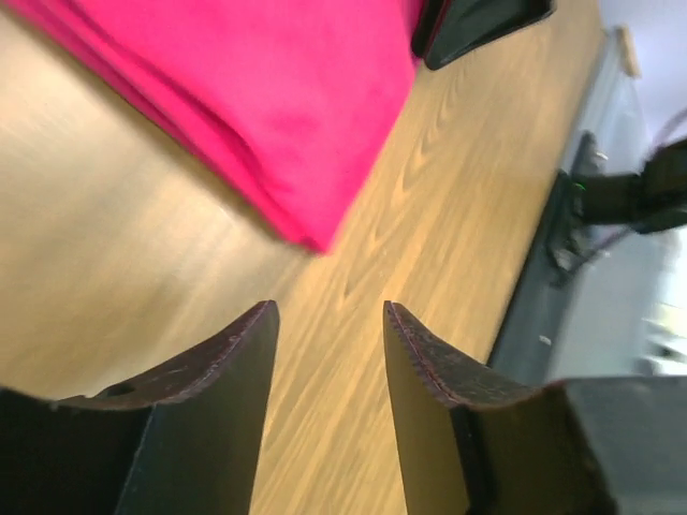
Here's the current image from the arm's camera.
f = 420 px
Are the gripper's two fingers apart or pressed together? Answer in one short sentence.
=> The gripper's two fingers are apart.
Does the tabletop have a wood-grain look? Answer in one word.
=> Yes
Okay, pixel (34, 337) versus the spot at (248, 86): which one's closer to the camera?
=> pixel (34, 337)
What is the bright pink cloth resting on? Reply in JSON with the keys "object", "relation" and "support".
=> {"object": "pink cloth", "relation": "on", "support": "table"}
